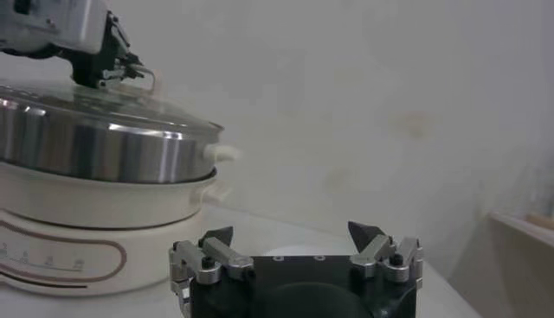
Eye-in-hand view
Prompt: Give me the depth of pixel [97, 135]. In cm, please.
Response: 31.7cm

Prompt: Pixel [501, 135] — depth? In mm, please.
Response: 696mm

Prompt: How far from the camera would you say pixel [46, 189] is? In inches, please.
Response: 12.2in

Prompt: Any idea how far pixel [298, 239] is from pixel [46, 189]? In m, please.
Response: 0.475m

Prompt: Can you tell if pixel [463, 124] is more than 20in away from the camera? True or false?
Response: True

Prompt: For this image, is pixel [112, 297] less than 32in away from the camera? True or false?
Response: True

